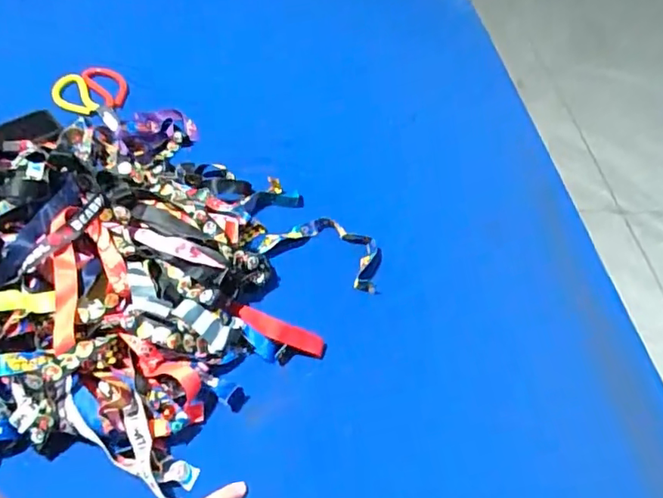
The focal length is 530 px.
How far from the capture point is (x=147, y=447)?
0.49 meters

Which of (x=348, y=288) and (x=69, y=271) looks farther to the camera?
(x=348, y=288)

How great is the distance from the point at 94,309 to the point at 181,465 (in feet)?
0.60

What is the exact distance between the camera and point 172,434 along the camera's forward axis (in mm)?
510

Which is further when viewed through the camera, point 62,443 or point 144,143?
point 144,143

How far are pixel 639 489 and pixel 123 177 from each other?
707mm

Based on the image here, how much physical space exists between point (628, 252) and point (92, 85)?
1.83 metres

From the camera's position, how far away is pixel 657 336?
1541 millimetres

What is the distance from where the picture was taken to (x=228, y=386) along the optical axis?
562 millimetres

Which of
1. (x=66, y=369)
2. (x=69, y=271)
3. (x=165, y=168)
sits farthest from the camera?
(x=165, y=168)

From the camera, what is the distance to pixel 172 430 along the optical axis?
508 mm

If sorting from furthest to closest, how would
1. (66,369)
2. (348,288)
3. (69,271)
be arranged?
(348,288) → (69,271) → (66,369)

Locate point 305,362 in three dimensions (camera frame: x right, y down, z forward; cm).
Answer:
(-3.0, 13.3, 62.1)

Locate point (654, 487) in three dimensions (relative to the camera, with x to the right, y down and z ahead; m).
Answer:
(0.373, 0.274, 0.616)

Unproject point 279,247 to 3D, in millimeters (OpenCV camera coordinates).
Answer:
(-66, -2, 680)

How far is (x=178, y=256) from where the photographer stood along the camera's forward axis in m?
0.59

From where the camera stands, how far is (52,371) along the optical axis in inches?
19.25

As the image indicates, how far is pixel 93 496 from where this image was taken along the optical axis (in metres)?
0.49

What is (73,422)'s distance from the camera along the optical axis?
0.50 m

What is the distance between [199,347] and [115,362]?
0.273 feet

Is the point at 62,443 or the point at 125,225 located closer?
the point at 62,443

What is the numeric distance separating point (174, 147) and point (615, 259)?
5.391 ft

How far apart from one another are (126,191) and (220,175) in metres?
0.15
